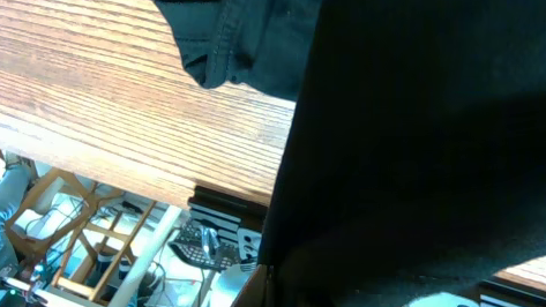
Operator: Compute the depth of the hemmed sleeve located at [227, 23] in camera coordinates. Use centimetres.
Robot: Looks like 16.9 cm.
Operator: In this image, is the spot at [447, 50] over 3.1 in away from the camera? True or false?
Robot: true
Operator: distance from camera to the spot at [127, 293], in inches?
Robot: 53.8 in from the camera.
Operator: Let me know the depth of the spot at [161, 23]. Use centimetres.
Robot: The depth is 21.6 cm.
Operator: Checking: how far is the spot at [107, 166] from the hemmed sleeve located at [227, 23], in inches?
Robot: Close to 10.3 in.
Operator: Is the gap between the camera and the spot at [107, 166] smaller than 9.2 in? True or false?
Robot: false
